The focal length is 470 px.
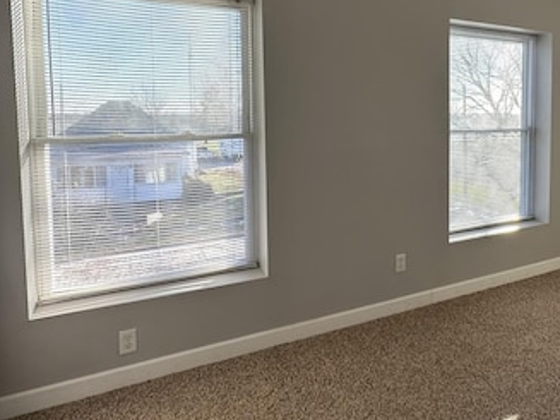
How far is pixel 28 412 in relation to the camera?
2.64 m

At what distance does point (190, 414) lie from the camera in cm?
248

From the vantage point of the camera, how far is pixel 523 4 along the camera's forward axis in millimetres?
3194

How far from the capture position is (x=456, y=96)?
10.9 feet

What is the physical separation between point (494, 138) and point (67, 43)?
2953mm

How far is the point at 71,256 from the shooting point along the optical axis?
2.69m

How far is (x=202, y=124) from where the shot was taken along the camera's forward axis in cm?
274

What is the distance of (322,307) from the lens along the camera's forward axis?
3079 mm

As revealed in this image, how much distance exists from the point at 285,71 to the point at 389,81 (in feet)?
2.37

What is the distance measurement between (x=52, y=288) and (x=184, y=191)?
75 cm

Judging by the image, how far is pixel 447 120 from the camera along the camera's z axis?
3134mm

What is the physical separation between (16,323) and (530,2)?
3.82 m

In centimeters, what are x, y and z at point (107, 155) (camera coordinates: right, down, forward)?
(-84, -31, 262)

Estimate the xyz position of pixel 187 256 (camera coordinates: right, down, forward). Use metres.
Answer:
(-0.47, 0.23, 2.87)

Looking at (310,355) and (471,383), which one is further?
(310,355)

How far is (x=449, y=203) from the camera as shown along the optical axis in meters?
3.32

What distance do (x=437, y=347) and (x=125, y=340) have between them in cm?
168

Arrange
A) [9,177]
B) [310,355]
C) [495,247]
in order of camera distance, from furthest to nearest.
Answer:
[495,247], [310,355], [9,177]

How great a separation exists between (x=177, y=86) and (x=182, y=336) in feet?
4.40

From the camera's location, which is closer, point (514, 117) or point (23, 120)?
point (23, 120)

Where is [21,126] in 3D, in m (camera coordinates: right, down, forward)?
(-1.12, -0.41, 2.40)

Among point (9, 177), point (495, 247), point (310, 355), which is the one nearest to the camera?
point (9, 177)

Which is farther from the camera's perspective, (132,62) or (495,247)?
(495,247)
